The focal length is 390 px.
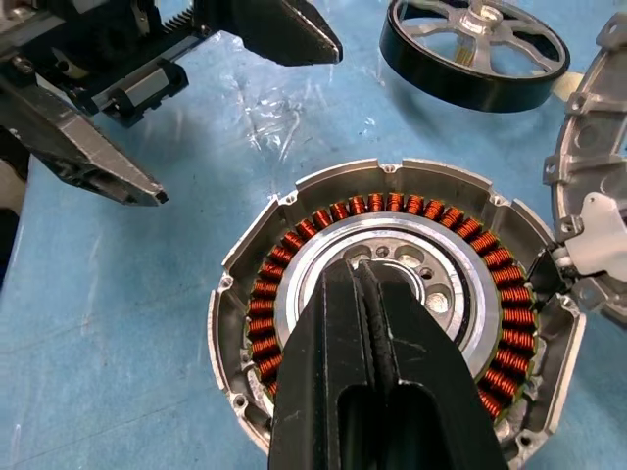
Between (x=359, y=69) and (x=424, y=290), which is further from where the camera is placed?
(x=359, y=69)

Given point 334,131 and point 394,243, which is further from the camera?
point 334,131

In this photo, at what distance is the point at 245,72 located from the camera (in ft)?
0.763

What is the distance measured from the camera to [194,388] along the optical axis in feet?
0.441

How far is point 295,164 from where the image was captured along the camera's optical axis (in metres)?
0.183

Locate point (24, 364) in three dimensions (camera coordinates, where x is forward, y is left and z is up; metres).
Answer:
(0.152, 0.114, -0.051)

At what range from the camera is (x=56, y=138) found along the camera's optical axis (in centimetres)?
10.8

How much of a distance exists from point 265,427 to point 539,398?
0.066 metres

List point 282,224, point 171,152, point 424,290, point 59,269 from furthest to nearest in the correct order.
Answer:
point 171,152 → point 59,269 → point 282,224 → point 424,290

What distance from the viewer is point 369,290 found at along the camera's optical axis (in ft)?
0.278

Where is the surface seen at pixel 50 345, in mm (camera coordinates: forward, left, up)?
(154, 104, -44)

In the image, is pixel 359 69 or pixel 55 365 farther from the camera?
pixel 359 69

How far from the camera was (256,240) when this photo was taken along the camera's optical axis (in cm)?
12.3

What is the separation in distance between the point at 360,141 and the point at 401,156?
0.071 ft

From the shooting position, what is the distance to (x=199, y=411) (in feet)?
0.426

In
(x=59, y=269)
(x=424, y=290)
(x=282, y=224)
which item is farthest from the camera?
(x=59, y=269)

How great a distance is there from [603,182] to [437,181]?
4.4 centimetres

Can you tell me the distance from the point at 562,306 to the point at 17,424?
7.15 inches

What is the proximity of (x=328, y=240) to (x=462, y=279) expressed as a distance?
0.133 feet

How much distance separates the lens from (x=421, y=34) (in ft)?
0.552

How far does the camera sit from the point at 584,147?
0.319ft

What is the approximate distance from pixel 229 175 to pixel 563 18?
0.199m

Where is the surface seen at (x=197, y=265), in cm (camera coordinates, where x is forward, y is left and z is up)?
(16.1, 4.7, -1.2)
